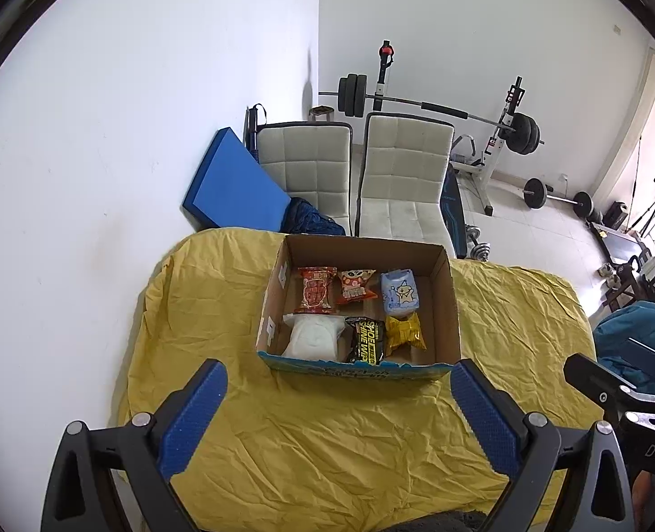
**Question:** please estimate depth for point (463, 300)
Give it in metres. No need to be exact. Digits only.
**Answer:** 0.57

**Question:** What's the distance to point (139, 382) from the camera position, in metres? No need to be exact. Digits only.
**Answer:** 0.42

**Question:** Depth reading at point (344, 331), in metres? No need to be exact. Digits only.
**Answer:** 0.53

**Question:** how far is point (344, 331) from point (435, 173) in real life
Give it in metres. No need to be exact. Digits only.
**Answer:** 0.92

